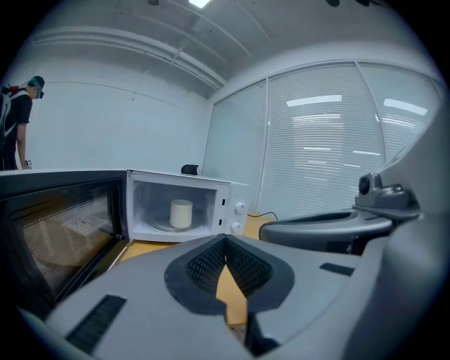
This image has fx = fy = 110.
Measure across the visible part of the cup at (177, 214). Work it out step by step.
Real size ≈ 8.3 cm
Opposite edges: (170, 214), (192, 214)
Size in the image = 192 - 170 = 22 px
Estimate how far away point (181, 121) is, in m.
1.794
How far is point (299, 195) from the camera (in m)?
0.808
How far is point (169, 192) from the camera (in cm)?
55.5
